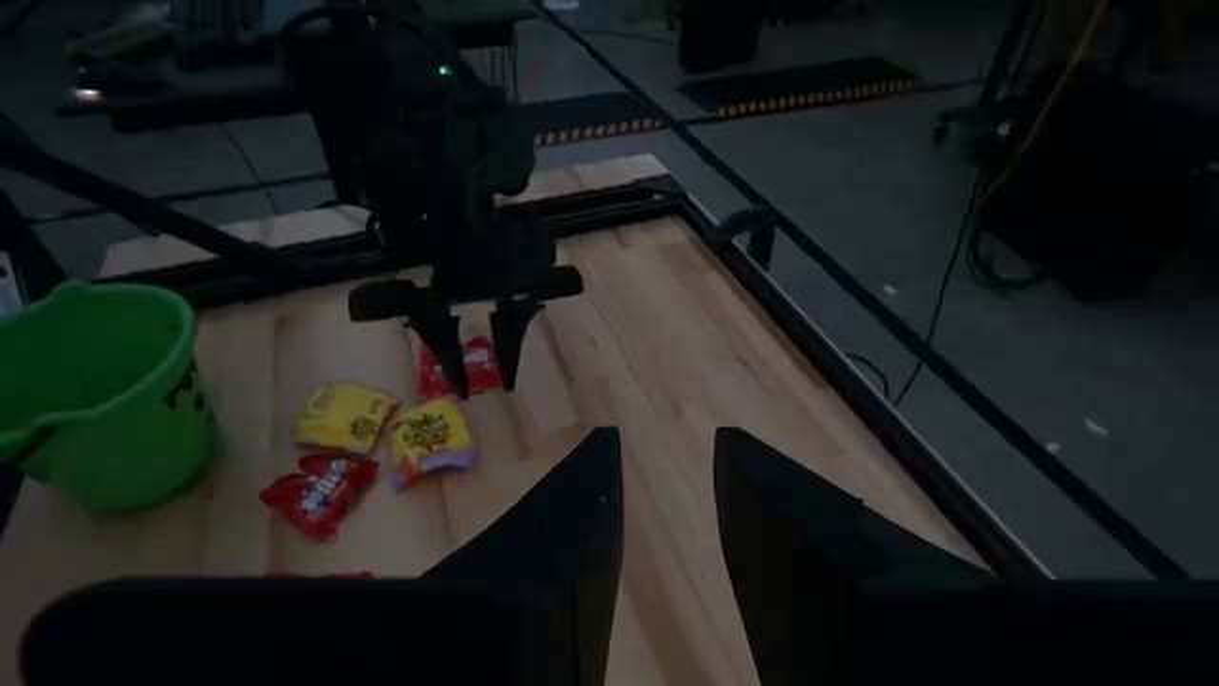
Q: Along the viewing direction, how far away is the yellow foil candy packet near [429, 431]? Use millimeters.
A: 550 mm
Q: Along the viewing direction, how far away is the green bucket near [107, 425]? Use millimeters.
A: 421 mm
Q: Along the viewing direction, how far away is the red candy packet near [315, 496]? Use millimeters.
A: 498 mm
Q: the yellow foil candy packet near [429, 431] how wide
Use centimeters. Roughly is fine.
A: 7 cm
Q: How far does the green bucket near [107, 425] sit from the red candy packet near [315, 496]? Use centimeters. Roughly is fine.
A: 15 cm
